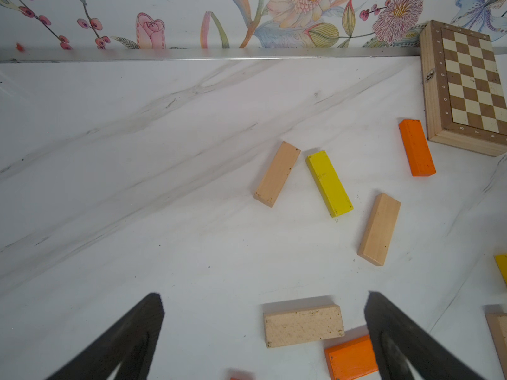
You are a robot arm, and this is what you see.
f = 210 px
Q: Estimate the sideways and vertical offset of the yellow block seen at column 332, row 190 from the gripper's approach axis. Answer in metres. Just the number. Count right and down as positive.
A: (+0.092, +0.050)
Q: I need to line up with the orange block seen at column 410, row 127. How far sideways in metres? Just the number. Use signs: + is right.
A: +0.232
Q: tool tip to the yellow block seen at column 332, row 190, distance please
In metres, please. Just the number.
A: 0.221
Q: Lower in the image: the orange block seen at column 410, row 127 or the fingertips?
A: the fingertips
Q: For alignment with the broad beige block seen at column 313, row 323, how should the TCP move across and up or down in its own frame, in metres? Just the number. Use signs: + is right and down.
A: (+0.054, +0.149)
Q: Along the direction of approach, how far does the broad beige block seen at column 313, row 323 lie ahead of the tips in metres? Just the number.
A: 0.085
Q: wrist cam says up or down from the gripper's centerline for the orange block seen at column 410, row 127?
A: up
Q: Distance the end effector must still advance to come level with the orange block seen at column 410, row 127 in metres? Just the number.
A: 0.280
